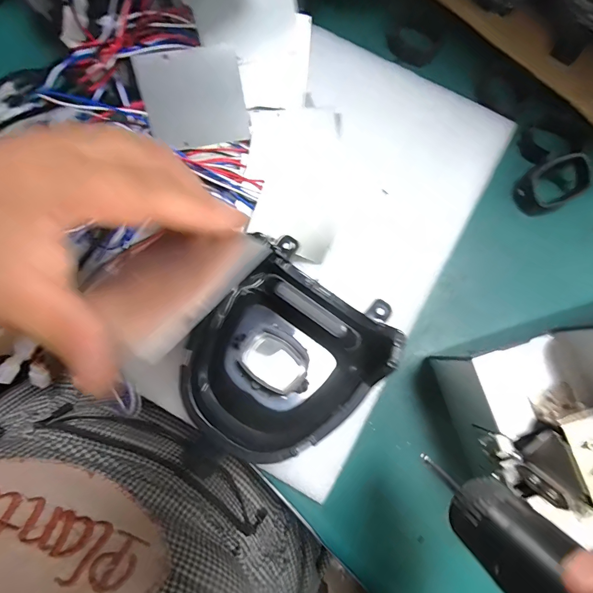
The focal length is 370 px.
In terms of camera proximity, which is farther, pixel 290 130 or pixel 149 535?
pixel 290 130

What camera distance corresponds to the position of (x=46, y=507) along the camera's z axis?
209mm

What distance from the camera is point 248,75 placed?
26.2cm

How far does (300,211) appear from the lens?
28.9cm

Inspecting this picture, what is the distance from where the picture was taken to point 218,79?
0.254 meters

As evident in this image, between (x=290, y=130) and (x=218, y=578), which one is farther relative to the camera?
(x=290, y=130)

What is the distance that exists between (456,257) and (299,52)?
0.652 feet

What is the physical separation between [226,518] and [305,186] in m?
0.275

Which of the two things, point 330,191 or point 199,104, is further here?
point 330,191

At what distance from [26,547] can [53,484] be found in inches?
1.51

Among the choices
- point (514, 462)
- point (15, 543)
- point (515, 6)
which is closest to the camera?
point (15, 543)

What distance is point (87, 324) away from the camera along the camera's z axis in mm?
134

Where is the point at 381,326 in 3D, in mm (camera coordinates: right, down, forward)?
(57, 21, 247)

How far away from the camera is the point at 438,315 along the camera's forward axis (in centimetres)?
30.1

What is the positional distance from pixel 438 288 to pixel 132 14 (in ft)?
0.956

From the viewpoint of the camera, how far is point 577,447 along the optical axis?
188 millimetres

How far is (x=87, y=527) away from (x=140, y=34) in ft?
1.023

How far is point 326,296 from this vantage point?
264 mm

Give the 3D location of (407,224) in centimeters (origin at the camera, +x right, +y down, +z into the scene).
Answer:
(9.4, -6.0, 30.8)

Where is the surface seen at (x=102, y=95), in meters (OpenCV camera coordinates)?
(-0.147, -0.152, 0.278)

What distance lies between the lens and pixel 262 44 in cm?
25.7

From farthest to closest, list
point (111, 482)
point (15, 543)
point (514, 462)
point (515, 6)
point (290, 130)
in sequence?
point (515, 6) > point (290, 130) > point (111, 482) > point (514, 462) > point (15, 543)

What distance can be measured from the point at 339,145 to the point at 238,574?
326mm
